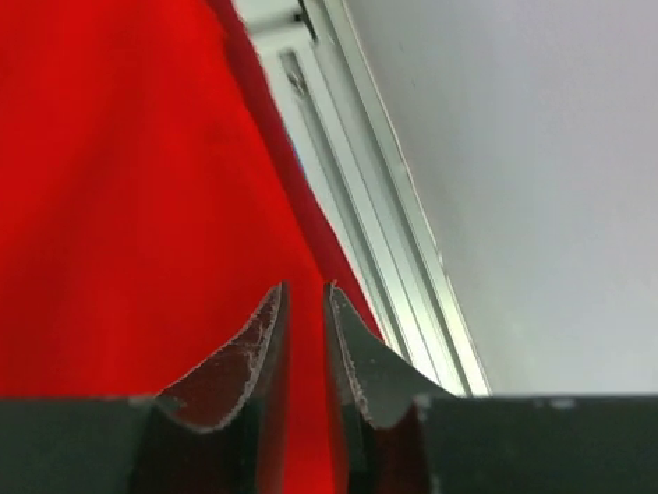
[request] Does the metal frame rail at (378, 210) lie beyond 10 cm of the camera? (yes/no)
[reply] yes
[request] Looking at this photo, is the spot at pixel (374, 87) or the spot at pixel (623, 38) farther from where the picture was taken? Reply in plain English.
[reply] It's the spot at pixel (374, 87).
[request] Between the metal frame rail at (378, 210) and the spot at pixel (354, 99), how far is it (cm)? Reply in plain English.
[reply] About 6.1 cm apart.
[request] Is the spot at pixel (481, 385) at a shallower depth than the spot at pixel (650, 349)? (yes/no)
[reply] no
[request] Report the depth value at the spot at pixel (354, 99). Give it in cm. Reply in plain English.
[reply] Close to 29.1 cm.
